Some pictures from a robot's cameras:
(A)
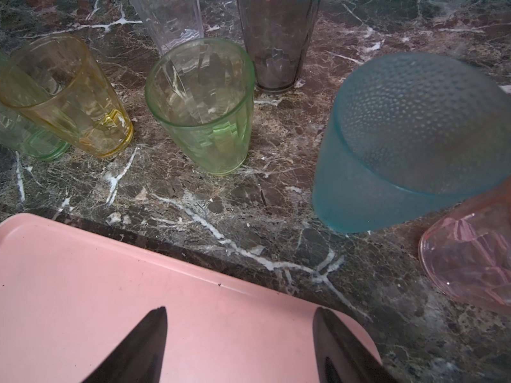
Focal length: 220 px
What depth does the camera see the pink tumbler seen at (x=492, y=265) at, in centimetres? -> 12.7 cm.
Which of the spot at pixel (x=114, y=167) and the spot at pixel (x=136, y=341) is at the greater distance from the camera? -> The spot at pixel (x=114, y=167).
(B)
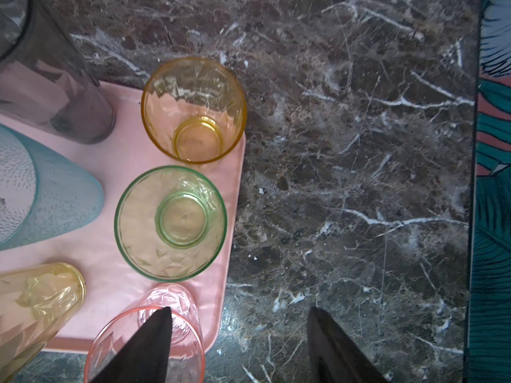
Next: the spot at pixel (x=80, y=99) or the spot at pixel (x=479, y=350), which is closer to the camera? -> The spot at pixel (x=80, y=99).
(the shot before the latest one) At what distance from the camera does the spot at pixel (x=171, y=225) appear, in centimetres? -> 21.4 cm.
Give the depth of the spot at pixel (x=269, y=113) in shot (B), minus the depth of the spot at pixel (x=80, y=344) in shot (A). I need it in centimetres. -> 11.4 cm.
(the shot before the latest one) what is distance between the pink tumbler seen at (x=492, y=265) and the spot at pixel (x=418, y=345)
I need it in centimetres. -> 8.6 cm.
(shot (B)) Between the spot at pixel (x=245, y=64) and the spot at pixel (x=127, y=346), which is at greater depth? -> The spot at pixel (x=245, y=64).
